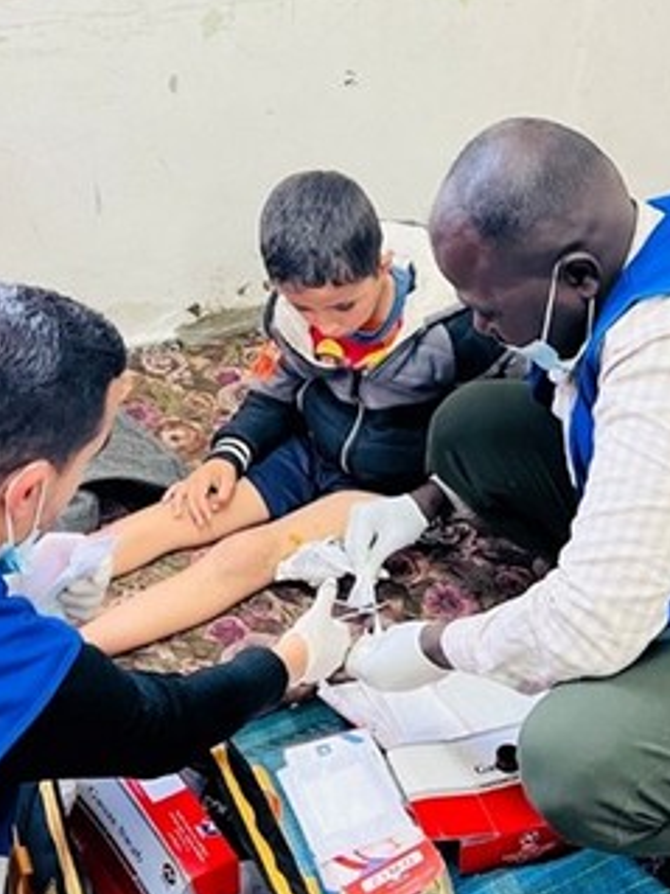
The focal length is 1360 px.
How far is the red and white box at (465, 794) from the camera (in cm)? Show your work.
Opposite edges: (385, 750), (568, 850)
True size: about 24.9 cm
Size in the image = sqrt((568 - 385)^2 + (850 - 750)^2) = 209 px
Depth = focal length * true size / size in the image = 1360 * 24.9 / 209 = 162.0 cm
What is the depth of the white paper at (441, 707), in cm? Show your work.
Opposite edges: (329, 706), (539, 697)
True size: about 26.8 cm
Size in the image = sqrt((539 - 329)^2 + (706 - 697)^2) = 210 px
Depth = focal length * true size / size in the image = 1360 * 26.8 / 210 = 173.6 cm
